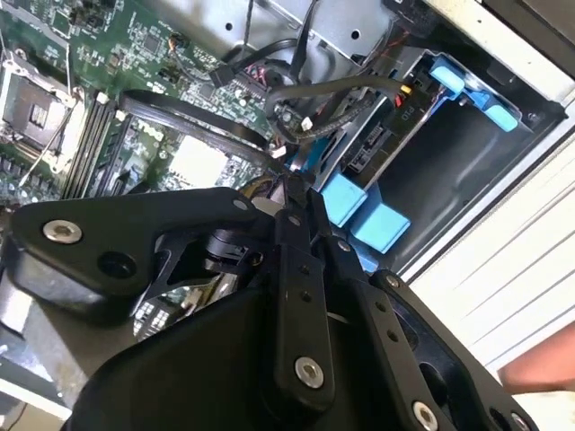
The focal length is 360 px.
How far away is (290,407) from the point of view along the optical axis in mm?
59

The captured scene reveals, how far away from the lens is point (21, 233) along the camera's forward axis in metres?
0.064

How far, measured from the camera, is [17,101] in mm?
336

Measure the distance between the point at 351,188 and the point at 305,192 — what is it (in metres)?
0.058

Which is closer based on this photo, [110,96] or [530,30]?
[530,30]

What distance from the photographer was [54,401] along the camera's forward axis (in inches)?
12.23

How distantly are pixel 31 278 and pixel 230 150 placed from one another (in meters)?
0.104

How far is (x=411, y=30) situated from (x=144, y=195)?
0.541ft

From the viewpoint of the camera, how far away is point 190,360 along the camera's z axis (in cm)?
6.4

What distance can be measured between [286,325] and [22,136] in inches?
15.56

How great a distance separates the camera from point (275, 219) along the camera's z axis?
0.383ft

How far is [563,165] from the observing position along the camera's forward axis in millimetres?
325

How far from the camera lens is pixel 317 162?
0.243m

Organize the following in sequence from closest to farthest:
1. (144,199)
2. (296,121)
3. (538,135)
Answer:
(144,199) → (538,135) → (296,121)

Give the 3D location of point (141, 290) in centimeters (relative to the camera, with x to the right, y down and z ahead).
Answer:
(-2.8, 1.4, 6.8)

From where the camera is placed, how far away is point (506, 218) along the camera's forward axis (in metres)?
0.356

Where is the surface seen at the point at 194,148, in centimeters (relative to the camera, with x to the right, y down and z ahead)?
(-8.6, -6.2, 33.3)

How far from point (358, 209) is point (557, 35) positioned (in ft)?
0.391

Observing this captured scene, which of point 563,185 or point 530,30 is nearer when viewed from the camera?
point 530,30

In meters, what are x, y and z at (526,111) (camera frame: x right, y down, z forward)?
(0.115, -0.049, 0.168)

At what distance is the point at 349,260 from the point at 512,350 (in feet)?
1.432

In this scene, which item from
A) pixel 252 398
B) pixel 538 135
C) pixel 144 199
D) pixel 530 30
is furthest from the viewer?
pixel 538 135
